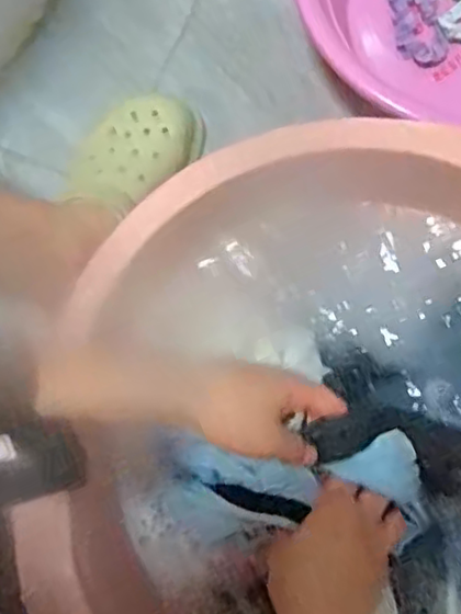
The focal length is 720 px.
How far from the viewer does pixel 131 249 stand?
52.0 centimetres

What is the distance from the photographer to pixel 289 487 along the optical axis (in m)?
0.504

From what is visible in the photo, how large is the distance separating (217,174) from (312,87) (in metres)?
0.219

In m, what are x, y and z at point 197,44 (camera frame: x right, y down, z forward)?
(-0.034, -0.268, 0.710)

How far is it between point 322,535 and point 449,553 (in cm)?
14.1

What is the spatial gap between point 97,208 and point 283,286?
0.170m

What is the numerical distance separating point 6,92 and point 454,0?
0.460m

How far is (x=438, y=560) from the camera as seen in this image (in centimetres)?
54.3

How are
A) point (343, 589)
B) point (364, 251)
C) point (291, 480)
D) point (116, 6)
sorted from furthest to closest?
point (116, 6) > point (364, 251) > point (291, 480) > point (343, 589)

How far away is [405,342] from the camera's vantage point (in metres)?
0.576

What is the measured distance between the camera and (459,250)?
1.891ft

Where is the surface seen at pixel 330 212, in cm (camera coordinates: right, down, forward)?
(8.3, -7.9, 57.7)

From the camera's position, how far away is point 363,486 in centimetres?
50.2

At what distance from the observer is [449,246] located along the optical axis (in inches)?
22.72

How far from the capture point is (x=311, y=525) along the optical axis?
1.538 feet

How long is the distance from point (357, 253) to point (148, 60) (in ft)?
1.012

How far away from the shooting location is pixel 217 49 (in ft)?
2.316

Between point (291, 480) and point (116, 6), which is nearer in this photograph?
point (291, 480)

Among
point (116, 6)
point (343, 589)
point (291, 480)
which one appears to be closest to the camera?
point (343, 589)

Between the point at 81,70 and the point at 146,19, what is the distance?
0.084m

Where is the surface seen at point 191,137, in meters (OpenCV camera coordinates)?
(-0.035, -0.158, 0.655)

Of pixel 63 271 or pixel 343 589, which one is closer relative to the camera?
pixel 343 589

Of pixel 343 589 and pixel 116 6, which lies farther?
pixel 116 6
